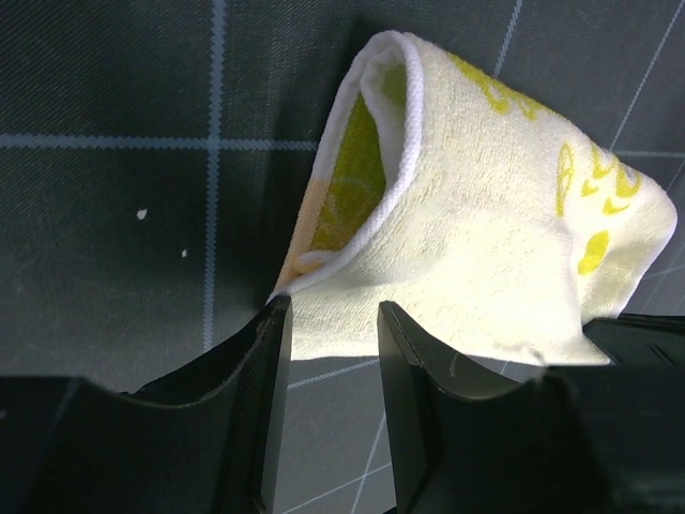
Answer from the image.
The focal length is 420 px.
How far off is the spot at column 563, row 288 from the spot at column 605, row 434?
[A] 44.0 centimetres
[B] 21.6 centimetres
B
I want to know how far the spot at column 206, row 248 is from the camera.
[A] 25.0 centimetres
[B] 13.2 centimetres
B
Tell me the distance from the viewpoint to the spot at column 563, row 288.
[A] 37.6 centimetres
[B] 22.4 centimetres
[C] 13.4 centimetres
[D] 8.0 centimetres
B
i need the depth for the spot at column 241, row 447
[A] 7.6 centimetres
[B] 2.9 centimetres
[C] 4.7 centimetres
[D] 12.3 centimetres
A
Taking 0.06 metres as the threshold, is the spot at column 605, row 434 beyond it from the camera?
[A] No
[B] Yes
A
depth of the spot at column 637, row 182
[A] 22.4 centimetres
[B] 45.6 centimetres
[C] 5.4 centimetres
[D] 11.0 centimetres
A
